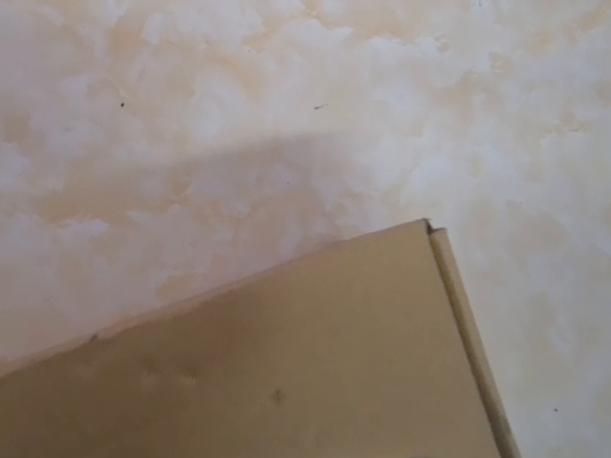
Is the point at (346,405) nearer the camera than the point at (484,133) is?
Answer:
yes
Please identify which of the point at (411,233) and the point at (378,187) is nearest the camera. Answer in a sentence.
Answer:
Between the point at (411,233) and the point at (378,187), the one more in the foreground is the point at (411,233).
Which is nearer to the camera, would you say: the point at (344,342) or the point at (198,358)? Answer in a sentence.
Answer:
Of the point at (344,342) and the point at (198,358), the camera is closer to the point at (198,358).
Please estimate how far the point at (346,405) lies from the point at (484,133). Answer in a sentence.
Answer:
Between the point at (346,405) and the point at (484,133), the distance is 14.4 cm.
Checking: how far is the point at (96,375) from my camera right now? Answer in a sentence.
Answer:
The point at (96,375) has a depth from the camera of 12.0 cm.
